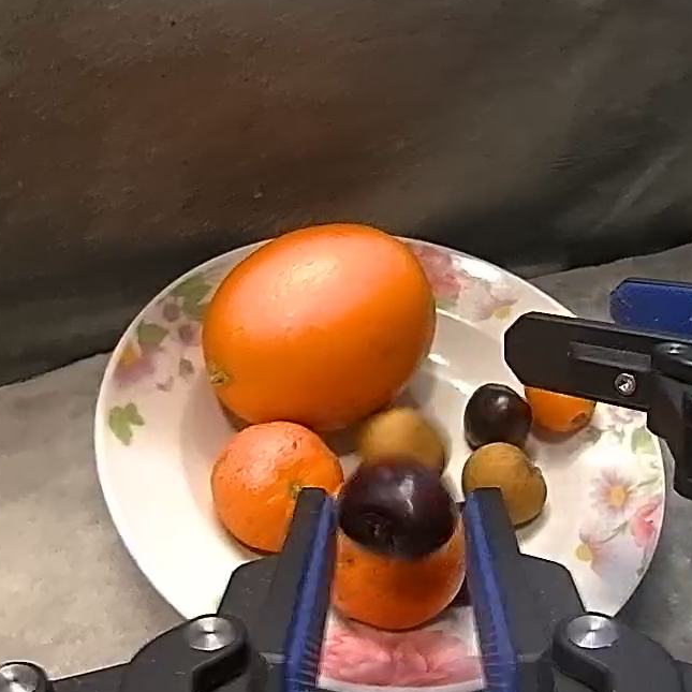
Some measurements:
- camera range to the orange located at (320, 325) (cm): 18.3
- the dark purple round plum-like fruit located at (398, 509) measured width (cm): 2.1
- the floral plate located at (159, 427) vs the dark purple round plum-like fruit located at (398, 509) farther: floral plate
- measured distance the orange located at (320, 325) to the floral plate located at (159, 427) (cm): 5.9
